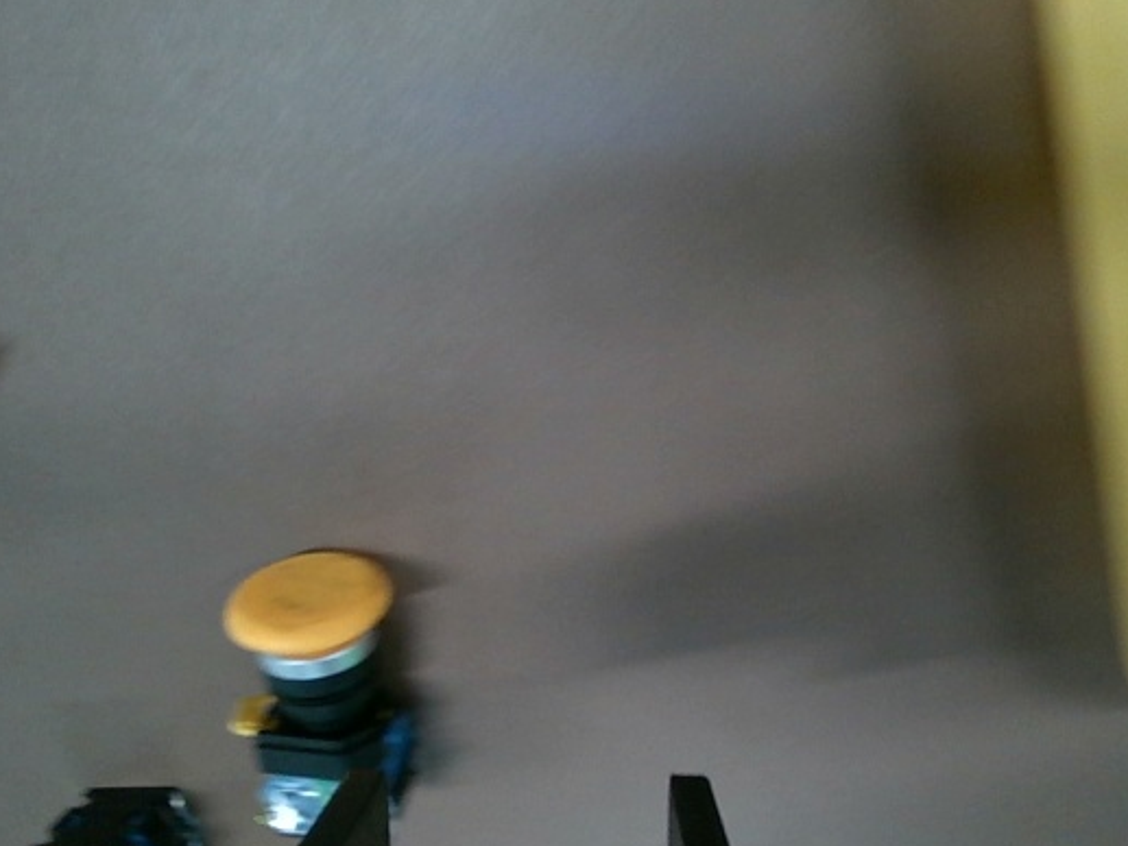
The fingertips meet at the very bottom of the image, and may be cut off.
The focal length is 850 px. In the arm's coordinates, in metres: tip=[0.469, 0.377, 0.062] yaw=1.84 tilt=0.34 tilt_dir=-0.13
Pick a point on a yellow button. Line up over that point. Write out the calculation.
Yellow button: at (306, 607)
Going straight down, the gripper lands at: (581, 631)
Gap right in the image ≈ -0.062 m
Gap up in the image ≈ 0.019 m
Image right, in the arm's axes = (cos(yaw), sin(yaw)) = (cos(1.84), sin(1.84)) = (-0.266, 0.964)
Image up, in the arm's axes = (-sin(yaw), cos(yaw)) = (-0.964, -0.266)
Move = gap right × image right + gap up × image up = -0.062 × (-0.266, 0.964) + 0.019 × (-0.964, -0.266) = (-0.002, -0.065) m
Target = tip + move = (0.469, 0.377) + (-0.002, -0.065) = (0.467, 0.312) m
Length of the move = √((-0.002)² + (-0.065)²) = 0.065 m
Lined up to begin with (within 0.02 m)? 0.065 ≥ 0.02, so no
